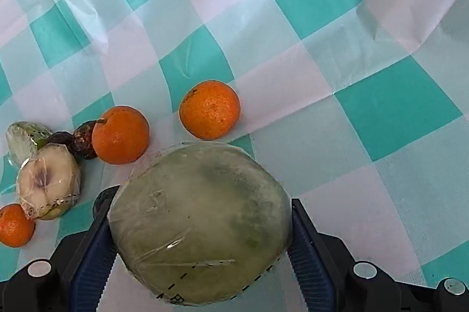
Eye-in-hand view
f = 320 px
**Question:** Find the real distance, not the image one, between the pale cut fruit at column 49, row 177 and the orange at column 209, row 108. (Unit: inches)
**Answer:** Approx. 5.7 inches

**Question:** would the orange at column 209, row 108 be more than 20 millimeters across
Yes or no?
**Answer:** Yes

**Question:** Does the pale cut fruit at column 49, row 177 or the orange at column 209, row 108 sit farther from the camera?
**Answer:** The pale cut fruit

